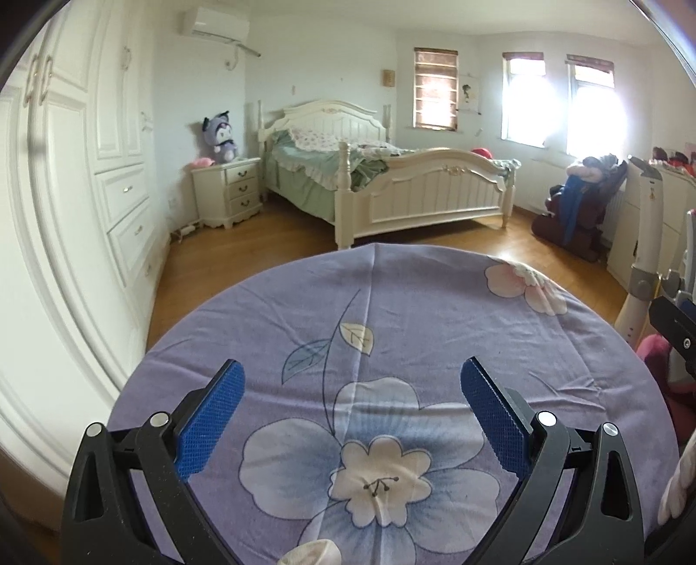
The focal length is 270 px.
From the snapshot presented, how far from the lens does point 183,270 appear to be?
157.3 centimetres

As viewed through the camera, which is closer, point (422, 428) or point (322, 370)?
point (422, 428)

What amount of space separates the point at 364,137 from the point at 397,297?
3623 mm

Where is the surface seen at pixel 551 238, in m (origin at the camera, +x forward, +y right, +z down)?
(2.018, 1.940, -0.500)

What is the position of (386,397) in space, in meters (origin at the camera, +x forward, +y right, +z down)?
(0.193, 0.028, 0.081)

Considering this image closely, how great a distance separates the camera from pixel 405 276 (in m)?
0.340

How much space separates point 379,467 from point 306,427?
58 millimetres

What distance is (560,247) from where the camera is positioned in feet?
6.399

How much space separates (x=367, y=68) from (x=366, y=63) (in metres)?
0.095

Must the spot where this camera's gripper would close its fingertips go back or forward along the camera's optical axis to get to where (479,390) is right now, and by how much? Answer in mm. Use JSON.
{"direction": "back", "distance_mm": 44}

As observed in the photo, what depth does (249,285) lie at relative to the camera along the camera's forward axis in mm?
310

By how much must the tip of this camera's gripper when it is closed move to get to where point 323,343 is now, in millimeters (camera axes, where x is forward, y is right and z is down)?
(115, -24, 14)

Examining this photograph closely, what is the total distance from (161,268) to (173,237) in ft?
2.091

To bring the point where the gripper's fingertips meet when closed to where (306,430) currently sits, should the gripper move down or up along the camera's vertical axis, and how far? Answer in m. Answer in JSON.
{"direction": "down", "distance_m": 0.063}

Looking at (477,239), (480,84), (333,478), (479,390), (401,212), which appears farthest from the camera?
(480,84)

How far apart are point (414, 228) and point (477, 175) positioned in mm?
704

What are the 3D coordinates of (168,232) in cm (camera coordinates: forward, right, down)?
(185.8, -152.7, -49.0)

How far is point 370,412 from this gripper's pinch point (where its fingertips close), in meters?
0.076

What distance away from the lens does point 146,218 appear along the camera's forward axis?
1244 millimetres

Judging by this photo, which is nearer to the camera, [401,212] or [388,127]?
[401,212]

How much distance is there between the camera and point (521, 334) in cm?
24.5

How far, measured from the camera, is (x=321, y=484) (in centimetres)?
13.3

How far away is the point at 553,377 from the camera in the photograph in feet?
0.621

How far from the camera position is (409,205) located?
1.667 metres

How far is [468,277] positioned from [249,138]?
10.390ft

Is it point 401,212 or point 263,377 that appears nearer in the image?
point 263,377

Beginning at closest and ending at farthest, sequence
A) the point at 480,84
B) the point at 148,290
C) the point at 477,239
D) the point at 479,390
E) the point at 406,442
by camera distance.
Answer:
the point at 479,390 < the point at 406,442 < the point at 148,290 < the point at 477,239 < the point at 480,84
